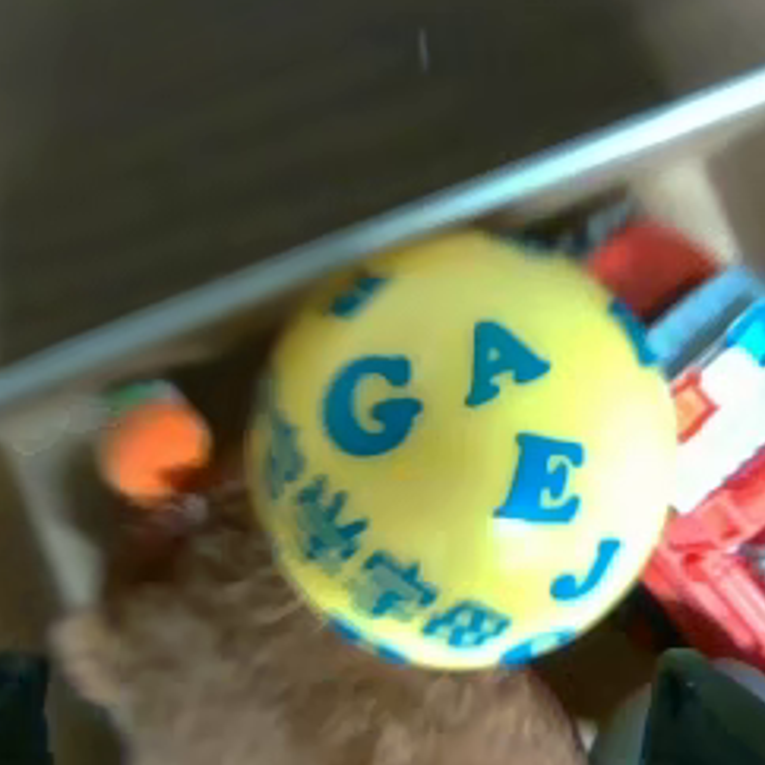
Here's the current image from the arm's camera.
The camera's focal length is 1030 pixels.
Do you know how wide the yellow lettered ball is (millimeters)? 65 mm
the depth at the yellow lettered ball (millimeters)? 147 mm
